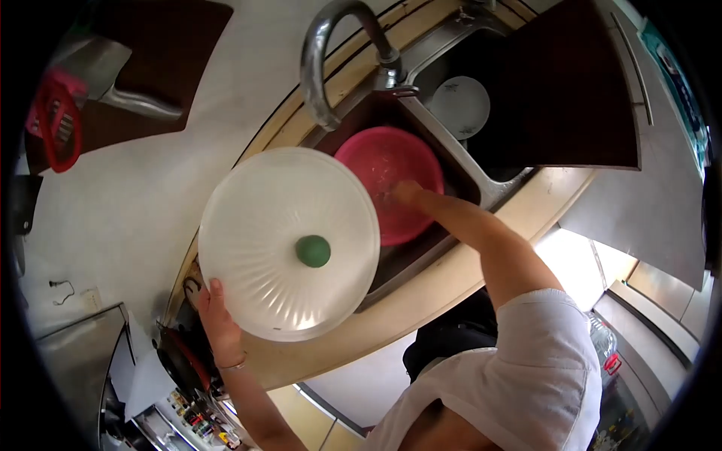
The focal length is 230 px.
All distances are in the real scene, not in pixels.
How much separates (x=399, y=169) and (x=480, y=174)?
0.725 ft

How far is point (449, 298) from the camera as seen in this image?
430 millimetres

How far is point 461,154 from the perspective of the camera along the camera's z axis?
0.413 m

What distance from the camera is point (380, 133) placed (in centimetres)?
54.7

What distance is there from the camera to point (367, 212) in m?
0.445

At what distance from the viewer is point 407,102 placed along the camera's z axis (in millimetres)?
420

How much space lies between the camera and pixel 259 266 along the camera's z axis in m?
0.300

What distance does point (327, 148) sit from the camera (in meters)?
0.521

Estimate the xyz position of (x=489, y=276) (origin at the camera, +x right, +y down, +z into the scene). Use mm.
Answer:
(150, 72, 251)

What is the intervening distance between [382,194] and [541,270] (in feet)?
1.299

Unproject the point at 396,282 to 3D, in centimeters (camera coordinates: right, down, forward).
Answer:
(6.1, 13.4, 46.6)

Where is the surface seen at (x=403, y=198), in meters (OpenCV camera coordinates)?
(0.084, -0.046, 0.523)

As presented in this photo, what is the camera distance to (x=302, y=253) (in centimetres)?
31.9

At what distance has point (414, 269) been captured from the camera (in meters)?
0.454
